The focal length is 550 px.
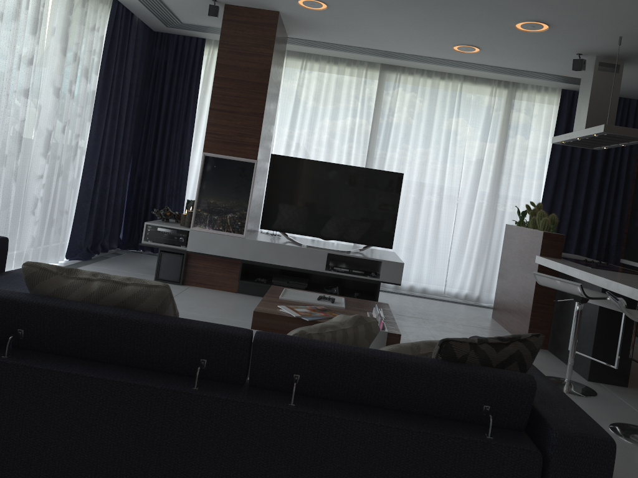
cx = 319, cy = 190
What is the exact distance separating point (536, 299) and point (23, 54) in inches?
175

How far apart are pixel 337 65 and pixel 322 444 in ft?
17.7

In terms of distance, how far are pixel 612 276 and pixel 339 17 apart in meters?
2.99

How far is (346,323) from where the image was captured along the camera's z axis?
180 centimetres

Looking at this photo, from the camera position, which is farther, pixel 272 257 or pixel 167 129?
pixel 167 129

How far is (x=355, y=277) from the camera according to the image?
4.83 meters

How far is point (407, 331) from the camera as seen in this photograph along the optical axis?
4.46 metres

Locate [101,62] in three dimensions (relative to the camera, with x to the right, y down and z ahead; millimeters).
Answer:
(-2078, -1217, 5251)

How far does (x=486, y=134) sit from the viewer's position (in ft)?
20.5

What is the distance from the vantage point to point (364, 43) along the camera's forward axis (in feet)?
18.2

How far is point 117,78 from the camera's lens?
5.66m

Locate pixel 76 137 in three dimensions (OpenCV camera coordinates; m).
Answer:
(-2.19, -0.47, 4.97)

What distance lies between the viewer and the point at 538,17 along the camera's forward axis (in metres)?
4.12

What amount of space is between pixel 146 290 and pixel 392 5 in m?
3.38

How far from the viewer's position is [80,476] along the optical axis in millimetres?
1529

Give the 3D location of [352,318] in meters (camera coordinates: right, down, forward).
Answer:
(0.11, 0.43, 1.83)

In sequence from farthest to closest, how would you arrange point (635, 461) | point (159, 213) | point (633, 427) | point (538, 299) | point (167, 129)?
point (167, 129)
point (159, 213)
point (538, 299)
point (633, 427)
point (635, 461)

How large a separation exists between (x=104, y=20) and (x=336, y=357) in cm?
466

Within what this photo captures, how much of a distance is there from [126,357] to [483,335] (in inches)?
149

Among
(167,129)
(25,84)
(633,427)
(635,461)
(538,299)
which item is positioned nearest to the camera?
(635,461)

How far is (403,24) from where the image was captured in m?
4.76

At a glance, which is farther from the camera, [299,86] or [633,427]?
[299,86]

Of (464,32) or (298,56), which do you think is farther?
(298,56)
